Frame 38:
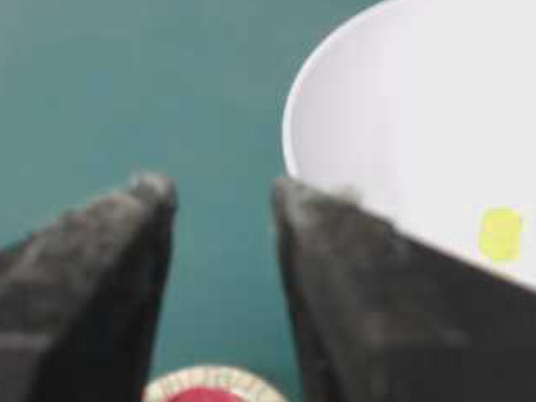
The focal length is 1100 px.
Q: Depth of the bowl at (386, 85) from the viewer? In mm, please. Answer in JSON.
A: {"answer_mm": 395}
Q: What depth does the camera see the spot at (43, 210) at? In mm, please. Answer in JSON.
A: {"answer_mm": 415}
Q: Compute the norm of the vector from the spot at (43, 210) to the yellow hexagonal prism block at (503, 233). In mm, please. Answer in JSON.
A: {"answer_mm": 171}
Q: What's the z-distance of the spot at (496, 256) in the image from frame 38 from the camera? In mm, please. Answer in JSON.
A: {"answer_mm": 361}
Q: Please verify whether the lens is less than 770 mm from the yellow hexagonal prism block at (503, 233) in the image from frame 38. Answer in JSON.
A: {"answer": true}
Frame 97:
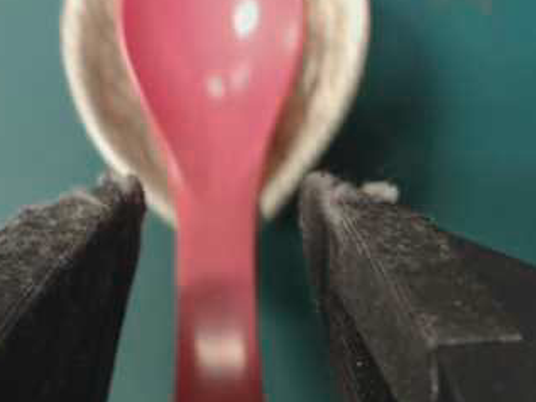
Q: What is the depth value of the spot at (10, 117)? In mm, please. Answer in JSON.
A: {"answer_mm": 246}
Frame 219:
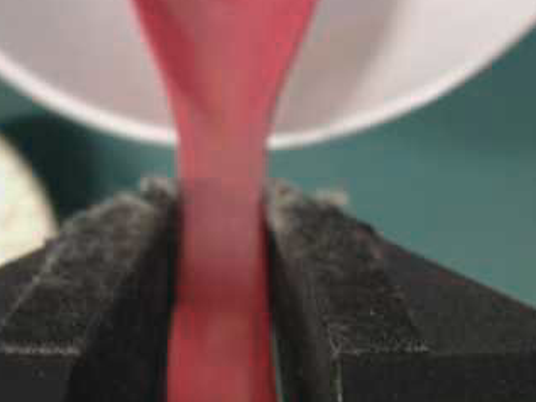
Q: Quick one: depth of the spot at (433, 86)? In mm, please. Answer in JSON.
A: {"answer_mm": 192}
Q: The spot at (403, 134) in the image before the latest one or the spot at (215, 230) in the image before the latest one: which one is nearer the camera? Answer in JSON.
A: {"answer": "spot at (215, 230) in the image before the latest one"}
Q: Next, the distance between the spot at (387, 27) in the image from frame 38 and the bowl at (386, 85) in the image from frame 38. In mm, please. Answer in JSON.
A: {"answer_mm": 20}
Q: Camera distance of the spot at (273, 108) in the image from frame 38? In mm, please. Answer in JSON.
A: {"answer_mm": 449}
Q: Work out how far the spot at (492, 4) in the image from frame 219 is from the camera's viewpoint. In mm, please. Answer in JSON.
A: {"answer_mm": 197}
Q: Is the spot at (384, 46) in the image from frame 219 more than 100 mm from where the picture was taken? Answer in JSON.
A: {"answer": true}
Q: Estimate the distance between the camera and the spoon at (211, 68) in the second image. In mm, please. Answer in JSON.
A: {"answer_mm": 217}
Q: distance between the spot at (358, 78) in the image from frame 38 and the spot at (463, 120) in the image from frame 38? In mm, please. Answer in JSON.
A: {"answer_mm": 50}
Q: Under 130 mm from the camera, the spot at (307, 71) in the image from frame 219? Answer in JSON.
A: {"answer": false}
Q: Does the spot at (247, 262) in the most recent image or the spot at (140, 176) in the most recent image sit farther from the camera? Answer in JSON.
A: {"answer": "spot at (140, 176) in the most recent image"}
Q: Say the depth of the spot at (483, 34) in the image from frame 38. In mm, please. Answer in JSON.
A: {"answer_mm": 403}
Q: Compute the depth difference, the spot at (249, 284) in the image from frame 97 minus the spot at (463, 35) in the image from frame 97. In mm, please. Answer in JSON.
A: {"answer_mm": -69}
